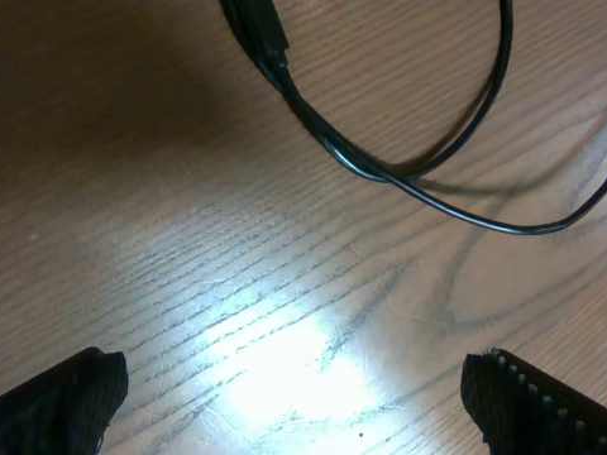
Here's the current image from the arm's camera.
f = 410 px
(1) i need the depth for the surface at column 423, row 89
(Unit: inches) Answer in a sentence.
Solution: The range from the camera to the surface at column 423, row 89 is 7.8 inches.
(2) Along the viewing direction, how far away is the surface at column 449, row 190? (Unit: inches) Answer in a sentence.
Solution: In camera coordinates, the surface at column 449, row 190 has a depth of 8.4 inches.
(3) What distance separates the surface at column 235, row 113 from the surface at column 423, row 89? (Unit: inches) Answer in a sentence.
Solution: The actual distance between the surface at column 235, row 113 and the surface at column 423, row 89 is close to 3.7 inches.
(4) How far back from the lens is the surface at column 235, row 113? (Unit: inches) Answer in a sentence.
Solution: In camera coordinates, the surface at column 235, row 113 has a depth of 6.7 inches.
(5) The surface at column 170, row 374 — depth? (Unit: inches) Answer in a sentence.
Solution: The distance from the camera to the surface at column 170, row 374 is 6.9 inches.
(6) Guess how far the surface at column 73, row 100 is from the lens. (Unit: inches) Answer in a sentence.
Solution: Along the camera's viewing axis, the surface at column 73, row 100 is 5.8 inches out.
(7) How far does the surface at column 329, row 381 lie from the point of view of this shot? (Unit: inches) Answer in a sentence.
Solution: In camera coordinates, the surface at column 329, row 381 has a depth of 8.0 inches.
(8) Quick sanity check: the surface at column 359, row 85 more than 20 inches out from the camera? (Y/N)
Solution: N
